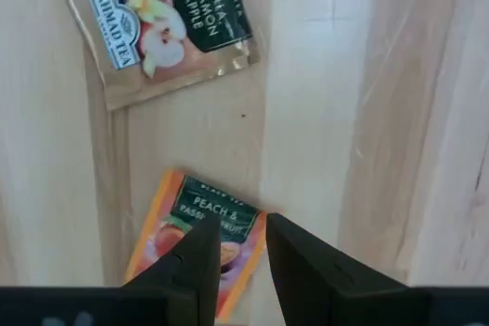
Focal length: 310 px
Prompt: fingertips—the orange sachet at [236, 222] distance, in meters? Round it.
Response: 0.05 m

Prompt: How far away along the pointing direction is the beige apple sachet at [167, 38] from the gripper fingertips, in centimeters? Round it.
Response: 5 cm

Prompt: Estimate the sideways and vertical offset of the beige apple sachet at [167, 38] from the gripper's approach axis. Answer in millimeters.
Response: 32 mm left / 63 mm up

